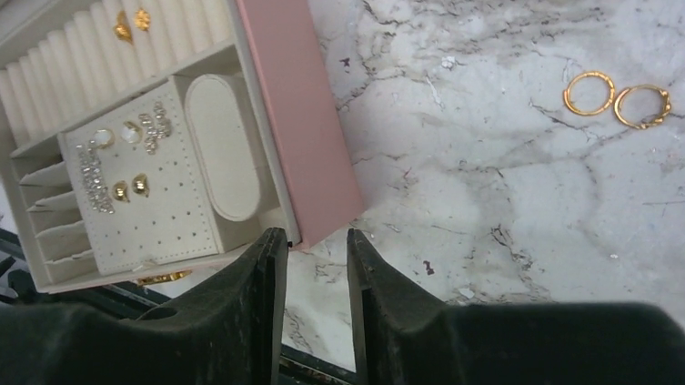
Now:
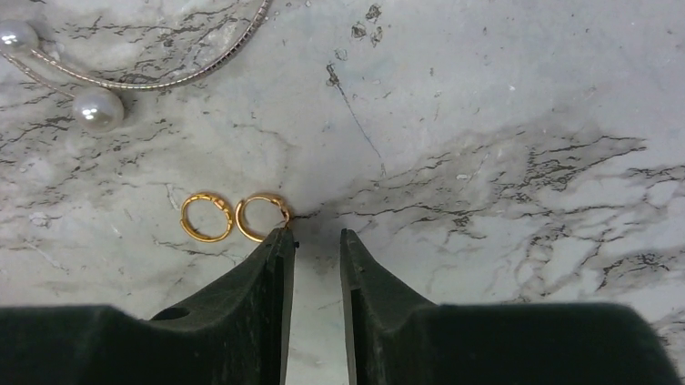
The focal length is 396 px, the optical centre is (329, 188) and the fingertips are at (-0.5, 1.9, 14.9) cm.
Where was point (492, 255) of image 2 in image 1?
out of view
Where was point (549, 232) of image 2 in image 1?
out of view
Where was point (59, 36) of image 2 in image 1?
out of view
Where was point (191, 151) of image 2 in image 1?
[606, 37]
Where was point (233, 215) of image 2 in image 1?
[615, 97]
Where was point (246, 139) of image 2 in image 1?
[662, 38]
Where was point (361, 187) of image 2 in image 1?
out of view
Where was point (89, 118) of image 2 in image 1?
out of view
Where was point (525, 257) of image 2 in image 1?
out of view
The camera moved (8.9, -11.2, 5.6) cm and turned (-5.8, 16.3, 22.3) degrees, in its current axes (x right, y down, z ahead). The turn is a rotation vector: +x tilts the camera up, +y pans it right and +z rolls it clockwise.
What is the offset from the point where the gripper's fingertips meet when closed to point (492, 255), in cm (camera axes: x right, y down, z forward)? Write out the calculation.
In image 1: out of view, so can't triangulate
Depth by eye ~ 15.5 cm
Right of the camera = (x - centre x) * depth / focal length = (492 - 329) * 15.5 / 396 = 6.4 cm
Down from the camera = (y - centre y) * depth / focal length = (255 - 188) * 15.5 / 396 = 2.6 cm
From the fingertips = (right, down, depth) - fingertips = (6.4, 2.6, 15.5) - (-0.5, 1.9, 14.9) = (6.9, 0.7, 0.6) cm
Between the fingers? no
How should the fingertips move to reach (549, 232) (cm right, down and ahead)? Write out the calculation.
In image 1: out of view, so can't triangulate
Depth by eye ~ 15.0 cm
Right of the camera = (x - centre x) * depth / focal length = (549 - 329) * 15.0 / 396 = 8.3 cm
Down from the camera = (y - centre y) * depth / focal length = (232 - 188) * 15.0 / 396 = 1.7 cm
From the fingertips = (right, down, depth) - fingertips = (8.3, 1.7, 15.0) - (-0.5, 1.9, 14.9) = (8.8, -0.2, 0.1) cm
Between the fingers? no
